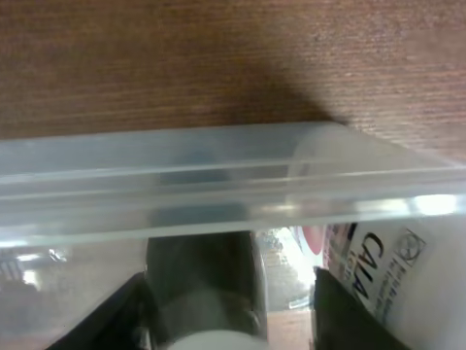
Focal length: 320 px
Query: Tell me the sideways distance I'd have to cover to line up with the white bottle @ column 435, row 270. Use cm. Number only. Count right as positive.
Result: 4.4
